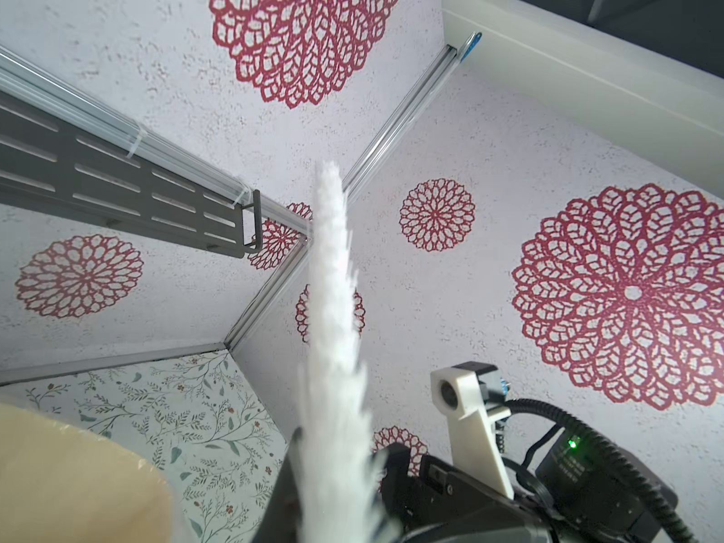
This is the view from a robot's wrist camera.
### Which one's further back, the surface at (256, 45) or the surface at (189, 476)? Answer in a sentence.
Ranking the surface at (256, 45) and the surface at (189, 476) by depth, the farther comes out as the surface at (189, 476).

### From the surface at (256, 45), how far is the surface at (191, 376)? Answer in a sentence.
In the real scene, the surface at (256, 45) and the surface at (191, 376) are separated by 64.7 centimetres, point to point.

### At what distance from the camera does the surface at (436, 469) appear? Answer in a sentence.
The distance between the lens and the surface at (436, 469) is 26.6 centimetres.

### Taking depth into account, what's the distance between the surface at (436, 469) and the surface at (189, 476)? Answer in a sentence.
The surface at (436, 469) and the surface at (189, 476) sit about 48.1 centimetres from each other.

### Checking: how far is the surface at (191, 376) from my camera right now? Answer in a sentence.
The camera sees the surface at (191, 376) at a depth of 67.5 centimetres.

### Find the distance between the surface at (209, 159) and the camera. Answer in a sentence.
The image puts the surface at (209, 159) at a depth of 47.4 centimetres.

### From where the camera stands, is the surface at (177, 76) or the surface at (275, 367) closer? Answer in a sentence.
Looking at the surface at (177, 76) and the surface at (275, 367), what sits nearer the lens is the surface at (177, 76).

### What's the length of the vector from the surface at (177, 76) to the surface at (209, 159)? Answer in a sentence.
distance from the surface at (177, 76) to the surface at (209, 159) is roughly 12.4 centimetres

